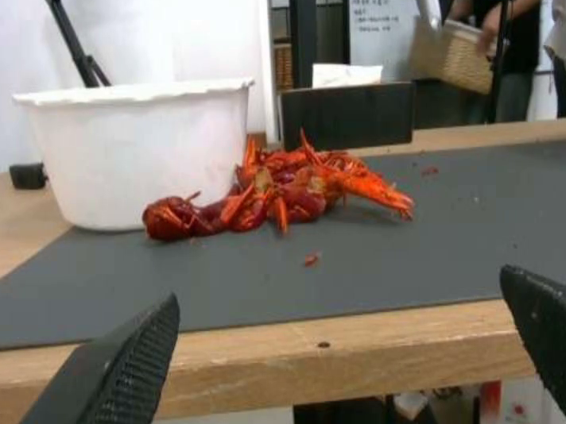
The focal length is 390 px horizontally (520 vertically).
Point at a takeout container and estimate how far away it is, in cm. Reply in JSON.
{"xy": [129, 146], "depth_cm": 32.8}
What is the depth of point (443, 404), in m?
1.339
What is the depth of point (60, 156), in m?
0.341
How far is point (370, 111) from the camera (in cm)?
66.0
